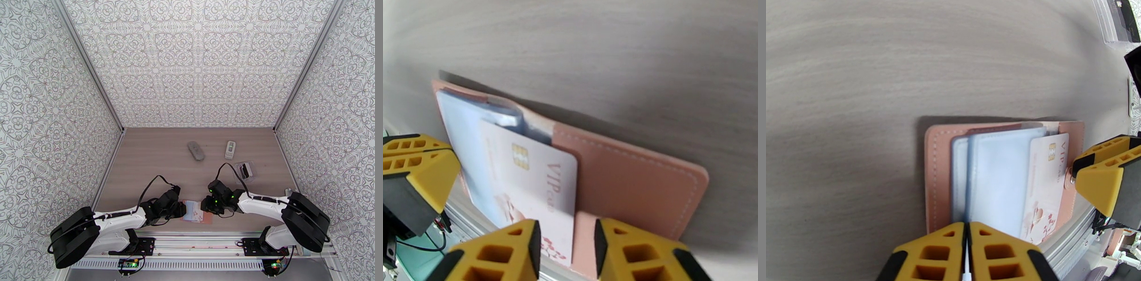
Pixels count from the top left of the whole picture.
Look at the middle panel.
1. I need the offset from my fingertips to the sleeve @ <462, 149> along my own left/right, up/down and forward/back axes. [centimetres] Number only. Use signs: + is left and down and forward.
7.0, -0.1, 5.3
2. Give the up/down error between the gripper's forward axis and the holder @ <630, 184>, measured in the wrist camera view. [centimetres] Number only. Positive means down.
-2.4
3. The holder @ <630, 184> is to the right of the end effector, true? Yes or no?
Yes
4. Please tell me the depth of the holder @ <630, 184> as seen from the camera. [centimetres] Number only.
8.1
